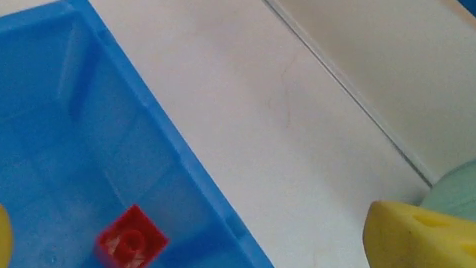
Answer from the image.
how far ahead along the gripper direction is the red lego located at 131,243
Approximately 0.113 m.

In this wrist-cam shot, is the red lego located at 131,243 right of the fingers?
No.

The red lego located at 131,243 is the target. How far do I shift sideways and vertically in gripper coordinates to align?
Left: 0.034 m and down: 0.135 m.

